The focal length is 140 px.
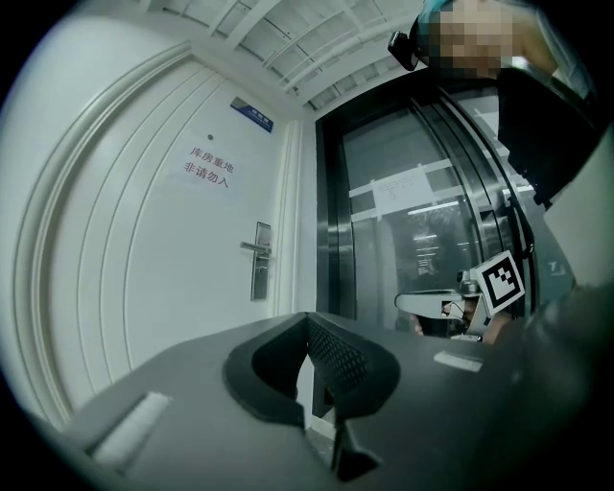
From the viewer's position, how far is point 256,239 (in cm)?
59.8

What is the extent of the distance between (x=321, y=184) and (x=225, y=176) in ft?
2.069

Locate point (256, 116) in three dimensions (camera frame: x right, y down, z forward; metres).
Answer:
(-0.305, -0.746, 0.669)

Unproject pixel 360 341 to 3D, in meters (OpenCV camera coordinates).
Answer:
(0.027, 0.053, 0.065)

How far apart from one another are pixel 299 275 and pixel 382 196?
0.672m

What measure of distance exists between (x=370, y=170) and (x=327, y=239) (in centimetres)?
56.8

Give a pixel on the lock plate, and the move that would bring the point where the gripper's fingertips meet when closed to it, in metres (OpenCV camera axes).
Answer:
[260, 262], offset (-0.210, 0.032, 0.482)

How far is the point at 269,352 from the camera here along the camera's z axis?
0.066 m

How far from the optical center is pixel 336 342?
73 mm

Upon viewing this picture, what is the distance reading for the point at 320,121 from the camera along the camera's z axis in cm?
115.6

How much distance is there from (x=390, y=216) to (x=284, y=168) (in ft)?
2.178

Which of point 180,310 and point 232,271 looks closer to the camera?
point 180,310

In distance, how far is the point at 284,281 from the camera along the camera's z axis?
631 mm

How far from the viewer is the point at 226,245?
50.2cm

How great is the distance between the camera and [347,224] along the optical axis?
0.909 metres

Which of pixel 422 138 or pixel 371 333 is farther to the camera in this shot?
pixel 422 138

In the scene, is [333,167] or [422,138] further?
[333,167]

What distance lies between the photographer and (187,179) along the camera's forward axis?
1.327 ft
